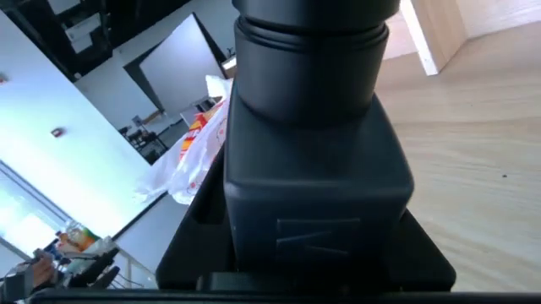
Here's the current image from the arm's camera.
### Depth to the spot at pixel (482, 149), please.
22.3 centimeters

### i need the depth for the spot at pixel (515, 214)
17.0 centimeters

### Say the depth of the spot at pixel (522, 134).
21.3 centimeters

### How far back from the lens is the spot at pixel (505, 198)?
18.0 centimeters

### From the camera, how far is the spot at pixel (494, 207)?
18.0 centimeters

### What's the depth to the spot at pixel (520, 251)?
15.3 centimeters

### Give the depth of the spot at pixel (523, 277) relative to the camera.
14.3 centimeters

